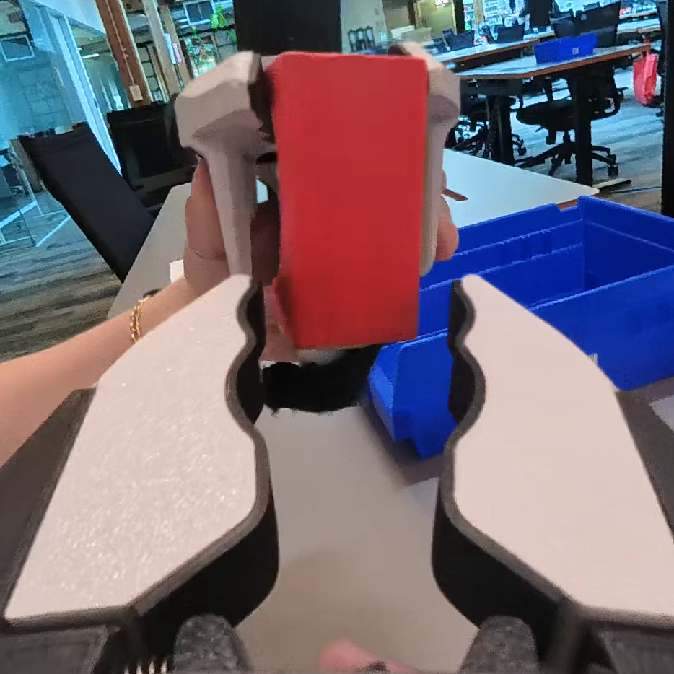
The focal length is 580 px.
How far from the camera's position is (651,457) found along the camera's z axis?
3.14 inches

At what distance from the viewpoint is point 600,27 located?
12.383ft

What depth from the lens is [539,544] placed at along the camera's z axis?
0.069m

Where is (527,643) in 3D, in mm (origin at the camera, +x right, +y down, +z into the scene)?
(19, 31, 59)

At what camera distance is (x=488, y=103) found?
401.8 cm

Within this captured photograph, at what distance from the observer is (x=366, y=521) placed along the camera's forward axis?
39.4 centimetres

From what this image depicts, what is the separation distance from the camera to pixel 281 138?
0.116 meters

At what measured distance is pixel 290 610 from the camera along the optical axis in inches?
13.56

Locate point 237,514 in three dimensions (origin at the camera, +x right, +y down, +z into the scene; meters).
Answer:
(-0.012, 0.022, 0.074)

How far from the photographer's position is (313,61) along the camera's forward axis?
111 millimetres

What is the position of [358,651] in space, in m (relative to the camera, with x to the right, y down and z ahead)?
(0.012, 0.165, 0.313)

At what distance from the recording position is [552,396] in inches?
3.57
